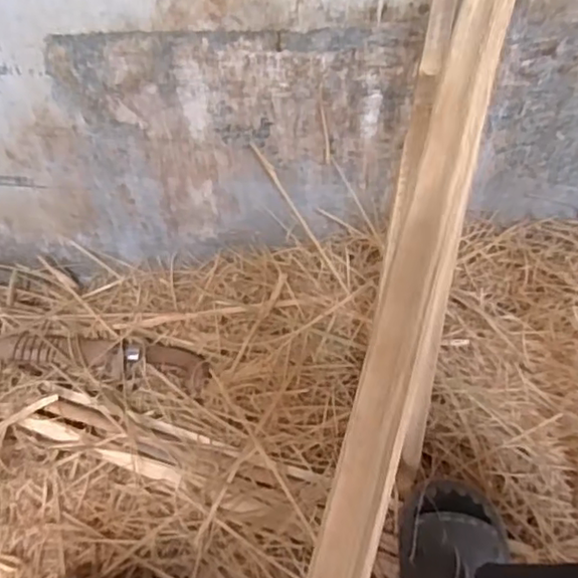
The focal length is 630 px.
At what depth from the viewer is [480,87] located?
0.279 metres

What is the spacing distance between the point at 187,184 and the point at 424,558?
60.3 cm

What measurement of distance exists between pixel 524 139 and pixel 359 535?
0.696 metres

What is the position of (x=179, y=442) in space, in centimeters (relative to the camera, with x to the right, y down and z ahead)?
(-15.9, 22.1, 91.4)

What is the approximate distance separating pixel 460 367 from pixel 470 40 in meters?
0.666

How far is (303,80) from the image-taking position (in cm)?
78.9

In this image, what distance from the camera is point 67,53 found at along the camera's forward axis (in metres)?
0.787

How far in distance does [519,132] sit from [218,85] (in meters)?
0.396

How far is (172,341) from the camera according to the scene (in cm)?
102.8

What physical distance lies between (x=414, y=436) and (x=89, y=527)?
0.482m

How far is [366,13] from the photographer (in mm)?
713

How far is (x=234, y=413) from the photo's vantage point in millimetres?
961

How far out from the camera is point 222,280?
105.4 cm

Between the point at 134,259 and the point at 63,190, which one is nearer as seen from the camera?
the point at 63,190

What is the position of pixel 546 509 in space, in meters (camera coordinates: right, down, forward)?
(0.324, 0.276, 0.840)

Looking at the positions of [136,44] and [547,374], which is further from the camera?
[547,374]

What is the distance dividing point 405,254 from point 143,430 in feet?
2.393

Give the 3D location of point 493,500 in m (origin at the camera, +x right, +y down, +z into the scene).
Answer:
(0.263, 0.272, 0.856)

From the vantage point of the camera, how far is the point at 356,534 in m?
0.267

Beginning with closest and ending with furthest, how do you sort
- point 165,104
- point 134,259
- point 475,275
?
1. point 165,104
2. point 475,275
3. point 134,259

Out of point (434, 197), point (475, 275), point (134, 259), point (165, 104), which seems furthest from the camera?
point (134, 259)

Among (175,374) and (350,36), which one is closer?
(350,36)

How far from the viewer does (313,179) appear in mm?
925
